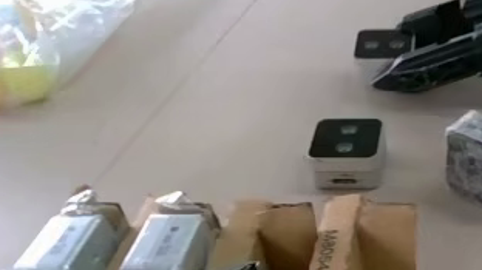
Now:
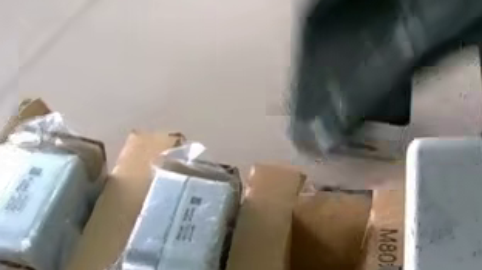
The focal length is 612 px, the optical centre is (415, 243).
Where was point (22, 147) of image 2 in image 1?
[66, 215]
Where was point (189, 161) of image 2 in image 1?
[170, 204]
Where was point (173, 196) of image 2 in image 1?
[158, 229]
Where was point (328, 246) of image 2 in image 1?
[290, 251]
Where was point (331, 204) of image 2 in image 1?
[282, 217]
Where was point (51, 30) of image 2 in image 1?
[111, 140]
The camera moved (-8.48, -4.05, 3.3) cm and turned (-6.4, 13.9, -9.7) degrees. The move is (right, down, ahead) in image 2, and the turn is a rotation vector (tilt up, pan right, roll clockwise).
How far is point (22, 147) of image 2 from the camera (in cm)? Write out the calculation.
In image 1: (66, 215)
Lens distortion: too large to triangulate
Depth by eye ≈ 18.4 cm
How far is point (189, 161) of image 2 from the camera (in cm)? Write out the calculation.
In image 1: (170, 204)
Lens distortion: small
With the camera's turn undone = (170, 204) rotated by (6.4, -13.9, 9.7) degrees = (-13, 62)
Disparity in x = -13 - 189 = -202 px
Pixels from centre = -13 - 415 = -428 px
Depth = (focal length * move right - pixels from centre * move ahead) / disparity = (612 * (-8.48) - (-428) * 3.3) / (-202) = (-5189.76 - (-1412.4)) / (-202) = -3777.36 / (-202) = 18.7 cm
